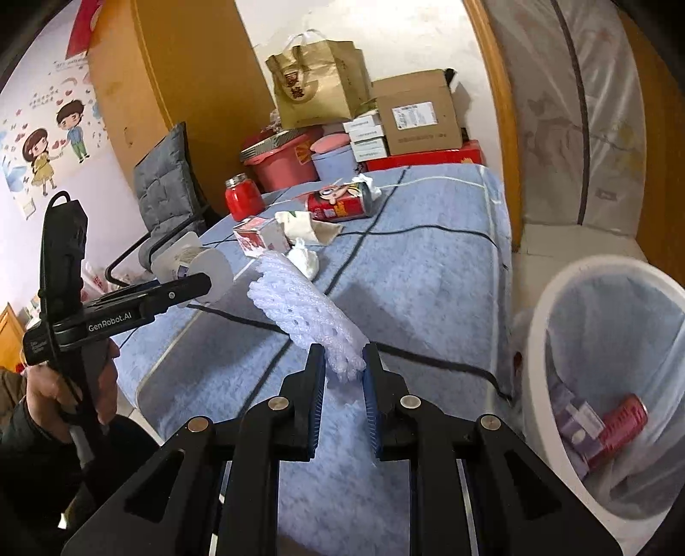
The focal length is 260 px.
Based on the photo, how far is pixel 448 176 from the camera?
0.394m

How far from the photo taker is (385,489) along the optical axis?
0.345 ft

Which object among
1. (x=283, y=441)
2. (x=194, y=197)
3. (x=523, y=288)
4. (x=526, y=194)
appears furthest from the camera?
(x=526, y=194)

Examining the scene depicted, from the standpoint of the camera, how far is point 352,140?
0.815 meters

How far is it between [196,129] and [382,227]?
887 mm

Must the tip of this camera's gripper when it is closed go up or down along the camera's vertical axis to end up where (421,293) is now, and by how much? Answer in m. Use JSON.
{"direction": "up", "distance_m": 0.032}

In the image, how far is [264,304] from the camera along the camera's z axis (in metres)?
0.150

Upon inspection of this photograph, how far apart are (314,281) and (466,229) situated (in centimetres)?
17.5

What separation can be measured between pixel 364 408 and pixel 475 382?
7.0 centimetres

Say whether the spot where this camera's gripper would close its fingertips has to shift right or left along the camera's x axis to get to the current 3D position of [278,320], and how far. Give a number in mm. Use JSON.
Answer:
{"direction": "left", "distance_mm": 37}

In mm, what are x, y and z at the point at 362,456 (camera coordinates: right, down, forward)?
(12, 93, 122)

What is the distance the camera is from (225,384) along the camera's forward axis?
19.2 centimetres

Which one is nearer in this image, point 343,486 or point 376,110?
point 343,486

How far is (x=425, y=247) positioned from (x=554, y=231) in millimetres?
1233

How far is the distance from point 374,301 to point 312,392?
0.464 feet

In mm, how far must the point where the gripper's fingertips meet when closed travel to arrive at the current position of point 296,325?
32

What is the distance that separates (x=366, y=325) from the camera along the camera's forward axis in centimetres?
19.8

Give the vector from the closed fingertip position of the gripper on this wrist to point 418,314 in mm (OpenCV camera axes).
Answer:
(57, -16, 62)

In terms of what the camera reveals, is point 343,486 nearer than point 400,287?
Yes

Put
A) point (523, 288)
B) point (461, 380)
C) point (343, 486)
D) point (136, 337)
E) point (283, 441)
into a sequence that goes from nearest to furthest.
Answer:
point (283, 441), point (343, 486), point (461, 380), point (136, 337), point (523, 288)

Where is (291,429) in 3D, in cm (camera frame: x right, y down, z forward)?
(-1.4, 4.2, 6.8)

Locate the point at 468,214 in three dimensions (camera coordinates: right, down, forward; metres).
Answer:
(0.156, -0.089, 0.287)

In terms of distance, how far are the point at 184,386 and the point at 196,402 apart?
0.030 meters

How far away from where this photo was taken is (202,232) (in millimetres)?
702

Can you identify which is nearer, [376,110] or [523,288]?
[376,110]

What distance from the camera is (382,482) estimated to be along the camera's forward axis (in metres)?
0.109

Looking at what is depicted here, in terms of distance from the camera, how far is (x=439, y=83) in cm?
56.8
